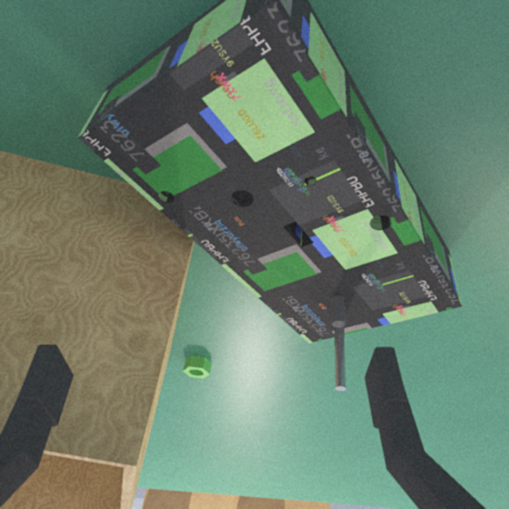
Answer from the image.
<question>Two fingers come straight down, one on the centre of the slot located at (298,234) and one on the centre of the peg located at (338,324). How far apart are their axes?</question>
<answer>5.1 cm.</answer>
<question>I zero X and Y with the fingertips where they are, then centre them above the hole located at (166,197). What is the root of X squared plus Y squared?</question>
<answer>3.3 cm.</answer>
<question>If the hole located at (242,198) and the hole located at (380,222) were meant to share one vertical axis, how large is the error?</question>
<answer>5.7 cm.</answer>
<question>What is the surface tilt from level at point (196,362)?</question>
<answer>89 deg.</answer>
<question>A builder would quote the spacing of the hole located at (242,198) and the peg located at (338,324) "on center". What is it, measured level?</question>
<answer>7.9 cm.</answer>
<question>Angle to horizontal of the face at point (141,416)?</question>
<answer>90 deg.</answer>
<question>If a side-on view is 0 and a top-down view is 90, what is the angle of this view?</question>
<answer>40 deg.</answer>
